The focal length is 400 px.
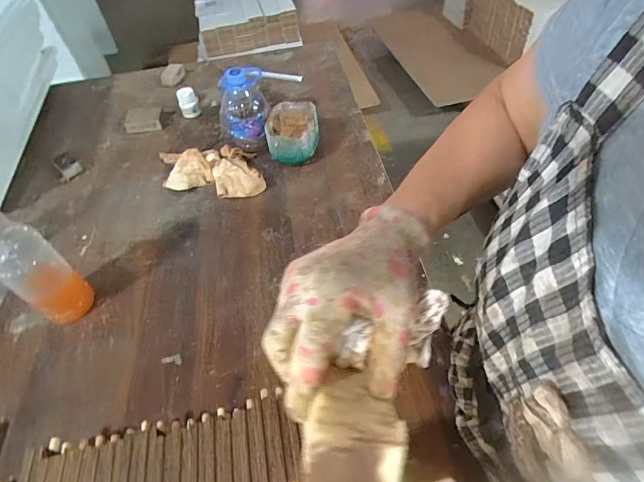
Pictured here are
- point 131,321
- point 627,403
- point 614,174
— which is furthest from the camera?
point 131,321

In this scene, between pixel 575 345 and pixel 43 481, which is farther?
pixel 43 481

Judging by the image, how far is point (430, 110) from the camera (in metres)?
1.939

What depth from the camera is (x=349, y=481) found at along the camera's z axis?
7.68 inches

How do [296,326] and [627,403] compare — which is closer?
[627,403]

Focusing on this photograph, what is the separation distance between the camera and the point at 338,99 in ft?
2.604

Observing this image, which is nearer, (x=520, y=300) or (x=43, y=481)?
(x=520, y=300)

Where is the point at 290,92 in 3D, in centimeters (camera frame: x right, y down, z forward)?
(-6.4, -30.5, 81.6)

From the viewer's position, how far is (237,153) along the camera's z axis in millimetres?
672

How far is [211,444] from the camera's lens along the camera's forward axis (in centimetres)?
35.2

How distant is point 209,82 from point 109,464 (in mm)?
745

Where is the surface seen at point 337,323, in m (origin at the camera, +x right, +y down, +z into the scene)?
(0.008, 0.047, 0.224)

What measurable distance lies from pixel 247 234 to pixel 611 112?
1.536 ft

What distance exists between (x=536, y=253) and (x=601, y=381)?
0.244 feet

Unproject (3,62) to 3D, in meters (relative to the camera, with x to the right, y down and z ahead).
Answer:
(-0.862, -0.484, 1.079)

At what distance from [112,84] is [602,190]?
991mm

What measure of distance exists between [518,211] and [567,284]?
0.072m

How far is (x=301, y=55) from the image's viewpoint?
2.923 feet

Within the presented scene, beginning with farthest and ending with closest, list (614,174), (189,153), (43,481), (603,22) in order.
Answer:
1. (189,153)
2. (43,481)
3. (603,22)
4. (614,174)

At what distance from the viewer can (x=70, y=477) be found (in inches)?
13.53

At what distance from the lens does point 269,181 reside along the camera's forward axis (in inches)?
25.55

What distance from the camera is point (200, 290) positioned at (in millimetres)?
534

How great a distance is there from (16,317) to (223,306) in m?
0.272
